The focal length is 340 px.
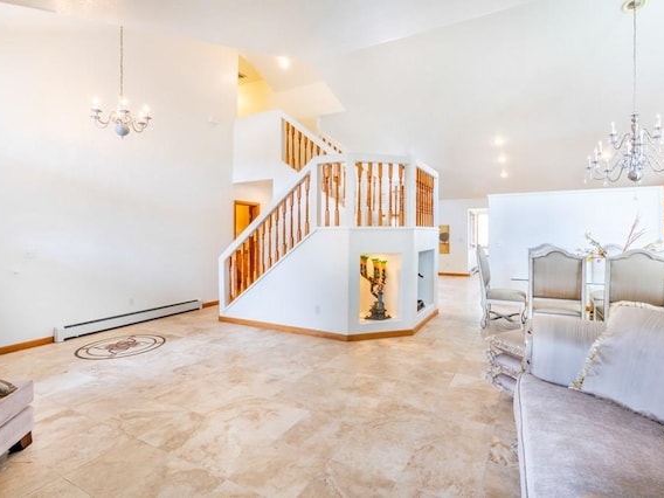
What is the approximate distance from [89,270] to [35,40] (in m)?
2.78

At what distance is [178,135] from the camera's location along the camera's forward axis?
572 cm

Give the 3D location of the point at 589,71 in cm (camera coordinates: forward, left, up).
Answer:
(521, -410, 281)

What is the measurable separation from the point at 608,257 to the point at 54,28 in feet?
22.3

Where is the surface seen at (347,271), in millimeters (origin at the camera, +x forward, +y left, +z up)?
(4062, -197, -277)

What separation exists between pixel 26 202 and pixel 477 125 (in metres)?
7.28

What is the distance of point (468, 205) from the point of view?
10.4m

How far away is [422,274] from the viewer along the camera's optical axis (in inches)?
210

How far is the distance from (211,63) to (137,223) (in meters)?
3.34

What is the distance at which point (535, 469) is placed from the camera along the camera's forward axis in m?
1.15

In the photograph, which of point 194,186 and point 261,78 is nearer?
point 194,186

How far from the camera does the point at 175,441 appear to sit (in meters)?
2.10

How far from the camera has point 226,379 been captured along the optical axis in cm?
301

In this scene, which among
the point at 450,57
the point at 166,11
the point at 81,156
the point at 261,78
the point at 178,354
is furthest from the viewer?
the point at 261,78

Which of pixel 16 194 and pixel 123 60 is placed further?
pixel 123 60

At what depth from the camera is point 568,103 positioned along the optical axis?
228 inches

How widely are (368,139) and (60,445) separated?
7.25 m

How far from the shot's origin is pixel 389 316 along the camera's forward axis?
4541mm

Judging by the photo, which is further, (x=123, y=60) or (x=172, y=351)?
(x=123, y=60)

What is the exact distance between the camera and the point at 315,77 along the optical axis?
755cm

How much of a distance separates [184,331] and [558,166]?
8.17 m

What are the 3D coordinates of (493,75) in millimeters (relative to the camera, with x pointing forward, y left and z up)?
(5583, -2738, 2926)

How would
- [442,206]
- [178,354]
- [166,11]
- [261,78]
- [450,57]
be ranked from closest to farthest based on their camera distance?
[166,11] → [178,354] → [450,57] → [261,78] → [442,206]
